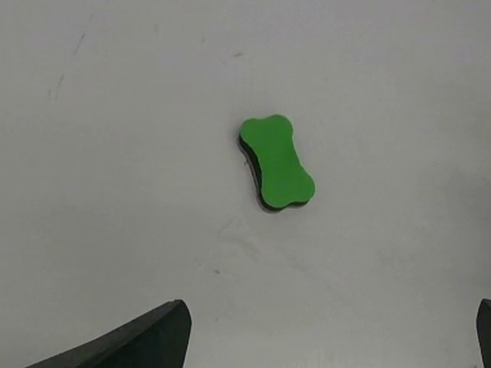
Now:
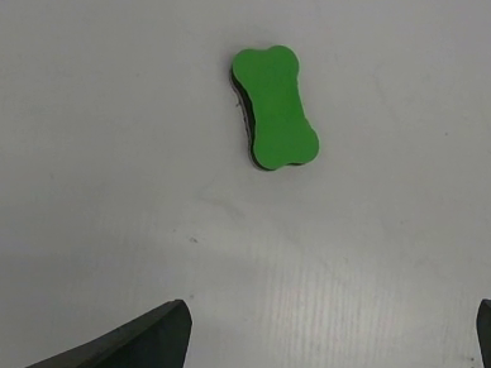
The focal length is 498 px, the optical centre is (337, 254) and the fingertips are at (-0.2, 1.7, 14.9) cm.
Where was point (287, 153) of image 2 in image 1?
[290, 194]
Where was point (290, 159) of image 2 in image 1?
[292, 199]
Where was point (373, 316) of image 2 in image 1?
[378, 329]
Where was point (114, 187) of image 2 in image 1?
[148, 232]
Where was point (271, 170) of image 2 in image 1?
[277, 210]
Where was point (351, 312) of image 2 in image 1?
[358, 327]
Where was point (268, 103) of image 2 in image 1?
[270, 156]
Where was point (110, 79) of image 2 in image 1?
[143, 149]
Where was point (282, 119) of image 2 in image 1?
[283, 167]
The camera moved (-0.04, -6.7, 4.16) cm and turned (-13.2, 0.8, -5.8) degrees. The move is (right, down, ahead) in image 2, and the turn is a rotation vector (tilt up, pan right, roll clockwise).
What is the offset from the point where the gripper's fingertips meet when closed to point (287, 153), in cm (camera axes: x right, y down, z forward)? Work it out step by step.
Match in image 1: (290, 194)
Lens distortion: small
With the camera's turn undone = (290, 194) rotated by (13.2, -0.8, 5.8) degrees = (293, 67)
Shift in y = 67 - 153 = -86 px
Pixels from centre = 67 - 254 = -187 px
Depth = (focal length * move down - pixels from centre * move ahead) / shift = (498 * (-6.7) - (-187) * 4.16) / (-86) = (-3336.6 - (-777.92)) / (-86) = -2558.68 / (-86) = 29.8 cm
Right of the camera = (x - centre x) * depth / focal length = (287 - 337) * 29.8 / 498 = -3.0 cm
Down from the camera = (y - centre y) * depth / focal length = (153 - 254) * 29.8 / 498 = -6.0 cm
Offset = (right, down, depth) - fingertips = (-3.0, -6.0, 29.8) - (-0.2, 1.7, 14.9) = (-2.8, -7.7, 14.9) cm
If I closed now, would that point be between the fingertips? no
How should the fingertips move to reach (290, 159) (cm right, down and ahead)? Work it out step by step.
Match in image 1: (292, 199)
Lens distortion: small
With the camera's turn undone = (292, 199) rotated by (13.2, -0.8, 5.8) degrees = (294, 73)
Shift in y = 73 - 159 = -86 px
Pixels from centre = 73 - 254 = -181 px
Depth = (focal length * move down - pixels from centre * move ahead) / shift = (498 * (-6.7) - (-181) * 4.16) / (-86) = (-3336.6 - (-752.96)) / (-86) = -2583.64 / (-86) = 30.0 cm
Right of the camera = (x - centre x) * depth / focal length = (290 - 337) * 30.0 / 498 = -2.8 cm
Down from the camera = (y - centre y) * depth / focal length = (159 - 254) * 30.0 / 498 = -5.7 cm
Offset = (right, down, depth) - fingertips = (-2.8, -5.7, 30.0) - (-0.2, 1.7, 14.9) = (-2.6, -7.4, 15.1) cm
If I closed now, would that point be between the fingertips? no
